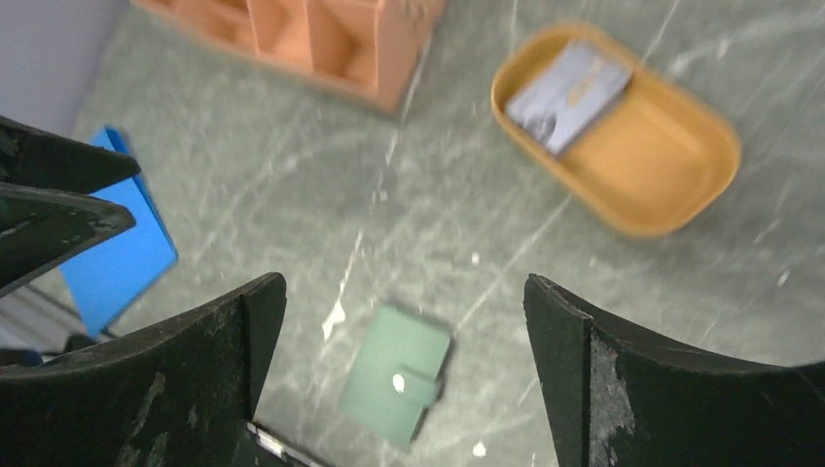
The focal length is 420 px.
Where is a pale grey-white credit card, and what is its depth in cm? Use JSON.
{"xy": [574, 91], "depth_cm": 34.5}
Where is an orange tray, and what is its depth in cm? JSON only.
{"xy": [648, 165], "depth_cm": 34.2}
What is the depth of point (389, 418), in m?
0.374
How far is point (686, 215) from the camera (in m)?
0.305
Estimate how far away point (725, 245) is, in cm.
31.9
